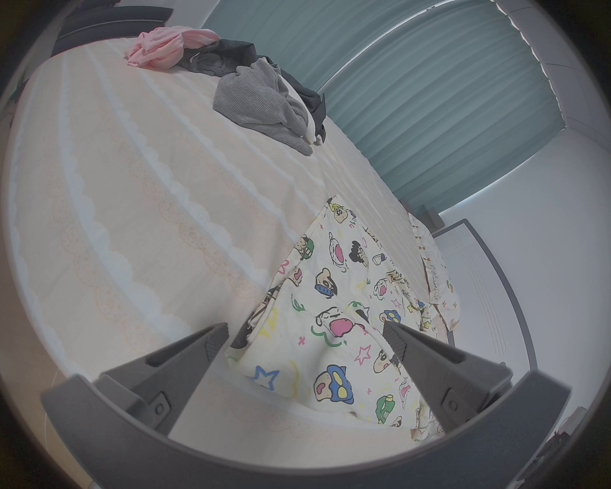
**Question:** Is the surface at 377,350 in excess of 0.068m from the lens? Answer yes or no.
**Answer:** yes

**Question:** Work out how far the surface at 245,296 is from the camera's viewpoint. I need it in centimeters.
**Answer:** The camera is 12.8cm from the surface at 245,296.

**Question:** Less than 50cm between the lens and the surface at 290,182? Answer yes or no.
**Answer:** yes

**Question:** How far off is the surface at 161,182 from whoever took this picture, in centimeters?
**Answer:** I'd say 11.4cm.

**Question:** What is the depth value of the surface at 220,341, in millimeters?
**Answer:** 87mm from the camera.

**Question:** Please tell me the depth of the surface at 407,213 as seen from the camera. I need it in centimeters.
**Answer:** About 114.7cm from the camera.

